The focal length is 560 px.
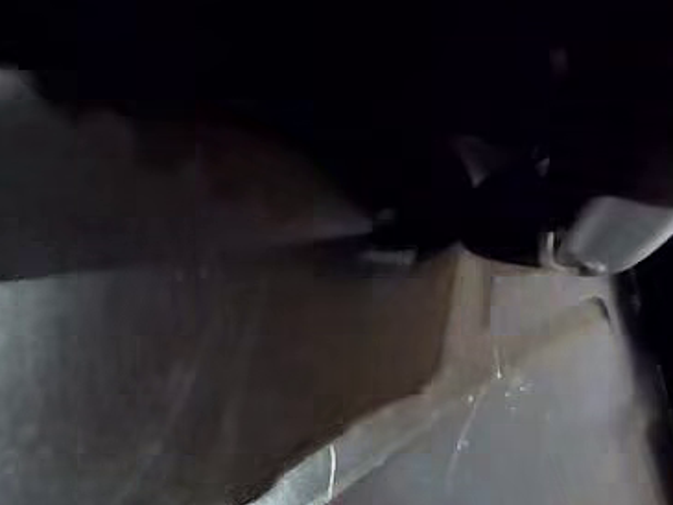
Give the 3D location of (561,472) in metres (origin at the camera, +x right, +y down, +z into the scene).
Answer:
(0.052, 0.050, 0.123)

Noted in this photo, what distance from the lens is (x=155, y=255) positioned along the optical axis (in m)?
0.072

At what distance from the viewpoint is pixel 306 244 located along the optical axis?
8.8cm

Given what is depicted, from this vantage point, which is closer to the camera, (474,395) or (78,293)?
(78,293)

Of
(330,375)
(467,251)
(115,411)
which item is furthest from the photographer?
(467,251)

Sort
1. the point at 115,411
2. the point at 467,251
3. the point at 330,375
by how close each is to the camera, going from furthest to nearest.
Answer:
1. the point at 467,251
2. the point at 330,375
3. the point at 115,411

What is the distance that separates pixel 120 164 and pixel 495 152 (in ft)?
0.175

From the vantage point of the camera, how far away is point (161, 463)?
0.214 ft

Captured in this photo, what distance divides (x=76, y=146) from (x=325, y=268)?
1.55 inches

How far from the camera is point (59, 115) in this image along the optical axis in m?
0.068

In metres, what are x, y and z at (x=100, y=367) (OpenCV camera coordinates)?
(-0.028, 0.013, 0.064)

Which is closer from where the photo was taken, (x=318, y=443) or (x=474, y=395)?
(x=318, y=443)

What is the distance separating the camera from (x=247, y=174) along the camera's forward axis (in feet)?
0.274

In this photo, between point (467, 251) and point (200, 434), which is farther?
point (467, 251)

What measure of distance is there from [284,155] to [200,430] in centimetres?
4.4

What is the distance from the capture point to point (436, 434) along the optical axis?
98 millimetres

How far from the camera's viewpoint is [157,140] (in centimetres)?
7.5

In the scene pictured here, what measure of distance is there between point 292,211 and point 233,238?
12 millimetres

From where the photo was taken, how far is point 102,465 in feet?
0.199

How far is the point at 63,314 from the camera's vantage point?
63mm

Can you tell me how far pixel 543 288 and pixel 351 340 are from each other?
60 millimetres

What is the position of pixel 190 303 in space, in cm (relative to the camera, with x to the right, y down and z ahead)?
(-2.0, 0.7, 7.4)

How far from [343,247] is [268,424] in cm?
3.2
